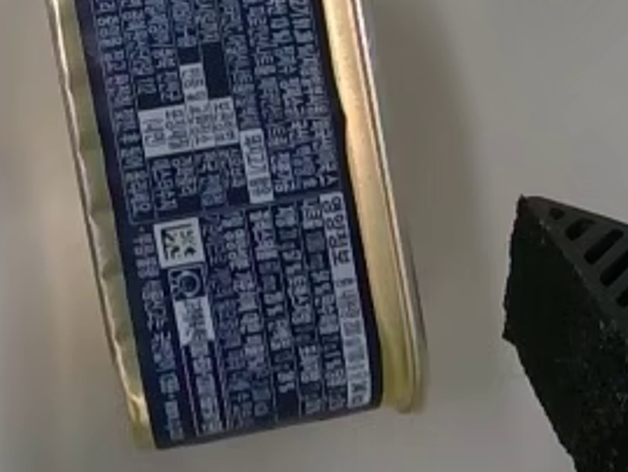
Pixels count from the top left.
Q1. How much distance separates the camera from point (370, 295) in cm? Leave out the unit.
A1. 14.9

Q2. Can you tell how far point (194, 185) is from the camera in cm? Leave out the unit.
A2. 14.3

Q3. Point (52, 227) to point (194, 185), how far in cm? Leave out the unit.
A3. 6.6

Q4. Tell me the distance between point (190, 377) and point (12, 344). I need it in cm. Leave out the unit.
A4. 6.8

Q5. How far is point (491, 40) to point (370, 295) in cm? Leave out the unit.
A5. 9.3

Q6. Point (190, 377) is it farther from camera than point (491, 40)?
A6. No.

Q7. What's the z-distance of point (52, 227) from the camera in cm? Leave out the unit.
A7. 19.7

Q8. For this image, determine the depth of point (12, 344). I need it in cm. Leave out the unit.
A8. 19.6

